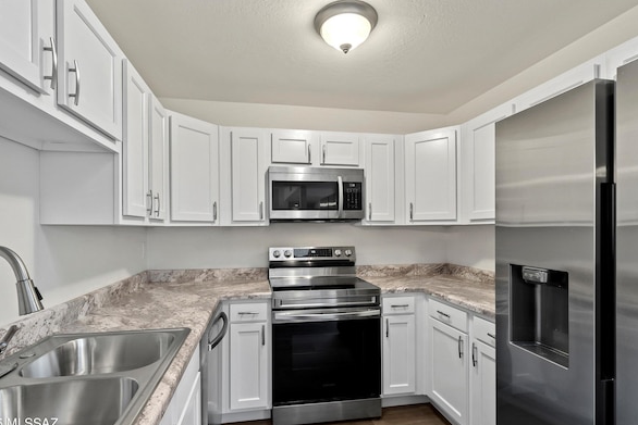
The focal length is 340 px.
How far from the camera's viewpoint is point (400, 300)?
2546 mm

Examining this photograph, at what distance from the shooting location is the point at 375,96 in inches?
114

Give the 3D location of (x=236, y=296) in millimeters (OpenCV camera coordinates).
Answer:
(-562, 570, 2320)

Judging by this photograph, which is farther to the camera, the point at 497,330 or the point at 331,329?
the point at 331,329

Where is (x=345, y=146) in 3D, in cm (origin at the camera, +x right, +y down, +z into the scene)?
(21, -54, 280)

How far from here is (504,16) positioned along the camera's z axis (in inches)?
70.2

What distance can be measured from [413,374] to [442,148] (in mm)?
1743

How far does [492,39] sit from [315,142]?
4.44ft

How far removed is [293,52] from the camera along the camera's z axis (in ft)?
7.01

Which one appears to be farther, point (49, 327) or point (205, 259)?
point (205, 259)

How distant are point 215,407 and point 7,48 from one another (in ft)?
6.05

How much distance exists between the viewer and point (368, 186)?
2.83 metres

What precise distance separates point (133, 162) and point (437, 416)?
259 centimetres

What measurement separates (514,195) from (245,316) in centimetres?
178

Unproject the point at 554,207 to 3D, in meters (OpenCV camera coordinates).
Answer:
(0.88, -0.02, 1.30)

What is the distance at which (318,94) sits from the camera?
9.25 ft

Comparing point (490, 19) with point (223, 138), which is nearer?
point (490, 19)

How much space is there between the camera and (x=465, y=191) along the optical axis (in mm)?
2614

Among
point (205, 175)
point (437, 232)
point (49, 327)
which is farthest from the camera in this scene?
point (437, 232)

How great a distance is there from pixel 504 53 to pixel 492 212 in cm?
101

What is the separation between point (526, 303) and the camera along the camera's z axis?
150 centimetres

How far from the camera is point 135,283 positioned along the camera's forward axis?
96.9 inches

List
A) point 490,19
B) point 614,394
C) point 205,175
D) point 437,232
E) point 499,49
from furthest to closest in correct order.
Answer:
point 437,232
point 205,175
point 499,49
point 490,19
point 614,394
